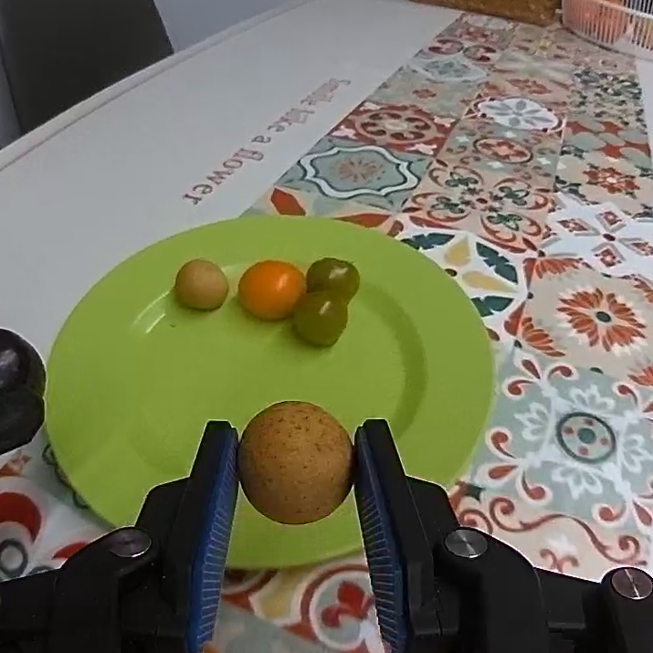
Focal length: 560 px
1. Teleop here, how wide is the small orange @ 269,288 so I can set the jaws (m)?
Approximately 0.032 metres.
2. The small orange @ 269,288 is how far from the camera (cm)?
The small orange @ 269,288 sits about 29.0 centimetres away.
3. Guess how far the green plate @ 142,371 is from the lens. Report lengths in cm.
About 27.8 centimetres.
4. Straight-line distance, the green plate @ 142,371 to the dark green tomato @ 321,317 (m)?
It comes to 0.094 metres.
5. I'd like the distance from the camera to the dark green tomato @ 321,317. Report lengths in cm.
I'd estimate 27.6 centimetres.
